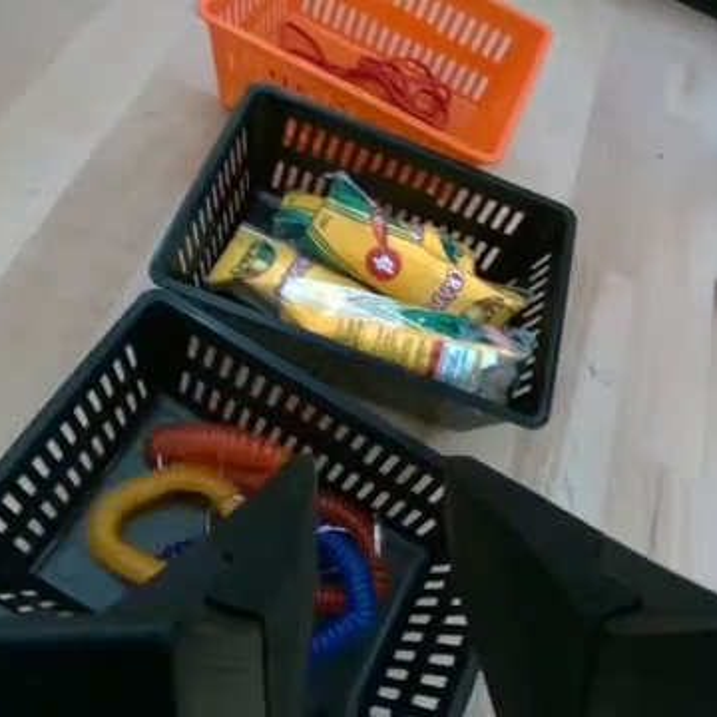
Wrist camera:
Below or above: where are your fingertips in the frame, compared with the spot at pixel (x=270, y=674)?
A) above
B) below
A
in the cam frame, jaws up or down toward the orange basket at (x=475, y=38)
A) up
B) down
A
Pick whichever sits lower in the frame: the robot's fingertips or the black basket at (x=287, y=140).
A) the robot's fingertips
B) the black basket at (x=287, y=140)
A
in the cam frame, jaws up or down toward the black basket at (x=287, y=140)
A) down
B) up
B
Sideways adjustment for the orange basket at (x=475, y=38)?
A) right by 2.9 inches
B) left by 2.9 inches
A
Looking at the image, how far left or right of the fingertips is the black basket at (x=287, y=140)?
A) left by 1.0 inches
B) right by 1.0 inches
A
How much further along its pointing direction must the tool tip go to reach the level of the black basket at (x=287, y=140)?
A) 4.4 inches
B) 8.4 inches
B
